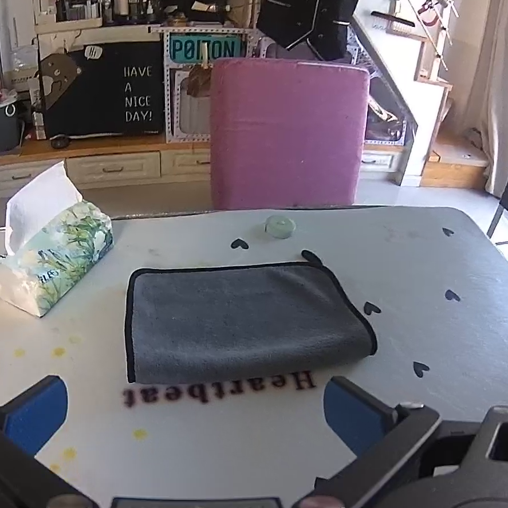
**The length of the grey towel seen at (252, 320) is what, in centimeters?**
Roughly 30.0 centimeters

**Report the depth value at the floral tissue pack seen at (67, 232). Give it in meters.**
Roughly 0.560 meters

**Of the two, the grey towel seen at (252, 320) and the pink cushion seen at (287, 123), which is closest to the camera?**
The grey towel

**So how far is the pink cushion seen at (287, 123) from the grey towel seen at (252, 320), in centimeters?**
Roughly 151.2 centimeters

